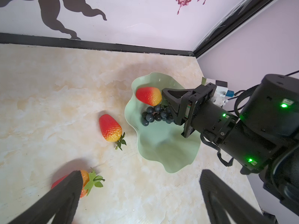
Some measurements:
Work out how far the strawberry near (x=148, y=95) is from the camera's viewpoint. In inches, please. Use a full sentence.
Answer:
The range from the camera to the strawberry near (x=148, y=95) is 11.4 in.
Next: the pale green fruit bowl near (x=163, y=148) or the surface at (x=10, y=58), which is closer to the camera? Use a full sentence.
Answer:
Measured from the camera, the closer of the pale green fruit bowl near (x=163, y=148) and the surface at (x=10, y=58) is the surface at (x=10, y=58).
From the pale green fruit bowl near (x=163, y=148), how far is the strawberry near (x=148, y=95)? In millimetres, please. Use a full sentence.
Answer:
Between the pale green fruit bowl near (x=163, y=148) and the strawberry near (x=148, y=95), the distance is 137 mm.
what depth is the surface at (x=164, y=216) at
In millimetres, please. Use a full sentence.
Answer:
The surface at (x=164, y=216) is at a depth of 300 mm.
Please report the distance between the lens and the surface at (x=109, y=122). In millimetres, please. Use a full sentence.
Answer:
The distance between the lens and the surface at (x=109, y=122) is 258 mm.
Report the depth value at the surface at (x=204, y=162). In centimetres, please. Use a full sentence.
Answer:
The distance between the lens and the surface at (x=204, y=162) is 42.8 cm.
